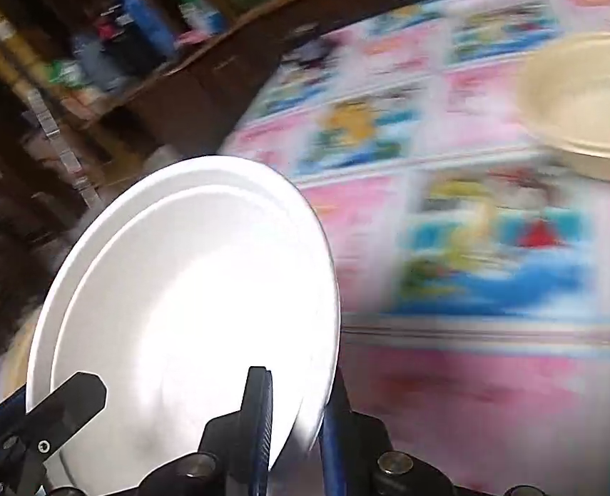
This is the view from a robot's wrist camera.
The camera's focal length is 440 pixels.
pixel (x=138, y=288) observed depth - 19.1 centimeters
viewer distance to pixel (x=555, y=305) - 20.8 centimeters
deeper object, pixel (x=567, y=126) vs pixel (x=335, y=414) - pixel (x=567, y=126)
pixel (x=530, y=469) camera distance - 16.2 centimeters
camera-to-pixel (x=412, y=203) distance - 31.8 centimeters
